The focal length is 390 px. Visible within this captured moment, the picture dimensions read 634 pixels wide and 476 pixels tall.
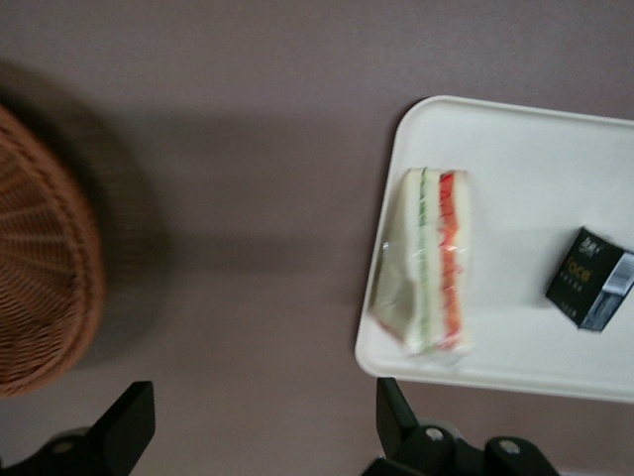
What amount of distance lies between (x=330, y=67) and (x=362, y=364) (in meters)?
0.27

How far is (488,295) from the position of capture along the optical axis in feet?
1.18

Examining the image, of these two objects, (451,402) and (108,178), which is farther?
(451,402)

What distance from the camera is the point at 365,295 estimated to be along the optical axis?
36.4 cm

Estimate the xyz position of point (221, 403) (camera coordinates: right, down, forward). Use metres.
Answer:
(-0.107, 0.173, 0.415)

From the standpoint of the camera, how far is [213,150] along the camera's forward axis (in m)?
0.31

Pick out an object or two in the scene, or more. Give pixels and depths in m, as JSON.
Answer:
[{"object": "cream tray", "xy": [535, 160], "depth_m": 0.312}, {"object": "sandwich", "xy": [428, 260], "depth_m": 0.308}, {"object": "small black box", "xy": [589, 279], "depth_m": 0.314}, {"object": "round reddish-brown basket", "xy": [40, 269], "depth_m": 0.341}]

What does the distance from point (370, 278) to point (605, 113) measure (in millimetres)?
228

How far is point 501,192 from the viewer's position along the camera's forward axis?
32.3cm

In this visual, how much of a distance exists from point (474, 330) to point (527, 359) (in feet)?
0.23

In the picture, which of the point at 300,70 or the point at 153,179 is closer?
the point at 300,70

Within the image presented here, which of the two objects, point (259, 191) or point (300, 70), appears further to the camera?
point (259, 191)

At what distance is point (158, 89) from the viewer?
0.30 meters

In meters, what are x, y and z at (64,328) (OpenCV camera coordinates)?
(-0.225, 0.075, 0.336)

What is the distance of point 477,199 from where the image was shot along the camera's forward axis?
1.068 ft

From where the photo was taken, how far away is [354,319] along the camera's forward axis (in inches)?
14.71

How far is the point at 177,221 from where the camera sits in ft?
1.11

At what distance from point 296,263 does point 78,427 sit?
0.32 meters
